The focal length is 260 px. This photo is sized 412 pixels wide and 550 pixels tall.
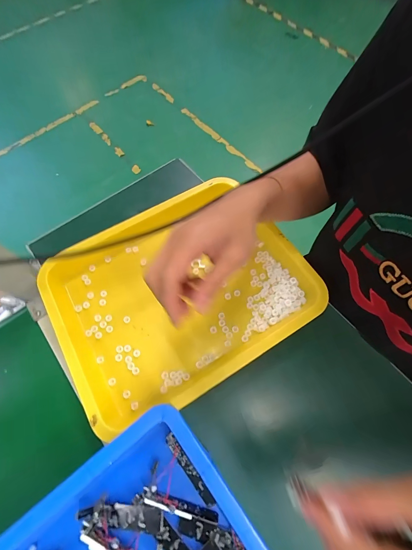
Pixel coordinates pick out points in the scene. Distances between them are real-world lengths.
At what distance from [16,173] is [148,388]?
1742mm

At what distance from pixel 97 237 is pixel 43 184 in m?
1.529

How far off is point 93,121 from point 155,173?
5.051 feet

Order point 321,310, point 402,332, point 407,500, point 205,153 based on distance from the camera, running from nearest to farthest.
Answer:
point 407,500, point 402,332, point 321,310, point 205,153

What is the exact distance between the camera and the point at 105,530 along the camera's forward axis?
263 millimetres

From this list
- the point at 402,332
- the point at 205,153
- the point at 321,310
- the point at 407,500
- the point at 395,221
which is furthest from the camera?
the point at 205,153

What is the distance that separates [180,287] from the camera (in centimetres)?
22.2

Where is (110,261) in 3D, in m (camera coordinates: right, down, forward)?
(-0.143, -0.020, 0.393)

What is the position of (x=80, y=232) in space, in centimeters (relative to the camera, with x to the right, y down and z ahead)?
(-21.8, -7.4, 46.0)

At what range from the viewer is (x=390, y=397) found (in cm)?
36.4

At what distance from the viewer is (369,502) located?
15.9 cm

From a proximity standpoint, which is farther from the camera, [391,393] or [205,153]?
[205,153]

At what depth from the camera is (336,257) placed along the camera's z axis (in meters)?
0.396

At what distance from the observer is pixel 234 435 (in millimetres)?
371

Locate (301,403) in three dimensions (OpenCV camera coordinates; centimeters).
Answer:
(14.5, 19.5, 39.9)

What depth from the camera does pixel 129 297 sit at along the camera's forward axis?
14.79 inches

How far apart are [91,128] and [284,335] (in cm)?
180.3

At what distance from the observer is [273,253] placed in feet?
1.269

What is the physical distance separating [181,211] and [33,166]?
1.569 meters

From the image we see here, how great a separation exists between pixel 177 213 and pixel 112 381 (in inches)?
9.88

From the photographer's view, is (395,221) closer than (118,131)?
Yes

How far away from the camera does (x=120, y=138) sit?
1596 millimetres
